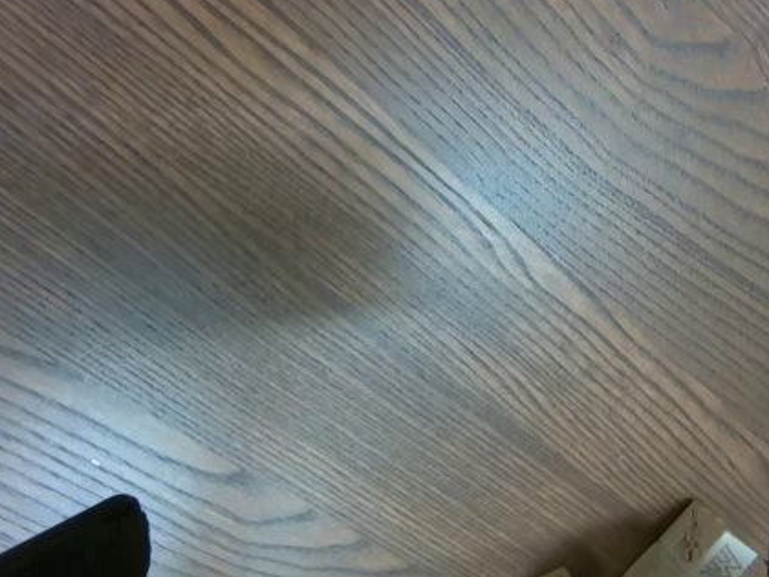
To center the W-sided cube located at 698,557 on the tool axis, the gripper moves 12.6 centimeters right and 16.9 centimeters down.
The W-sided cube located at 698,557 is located 25.7 centimeters from the end effector's fingertips.
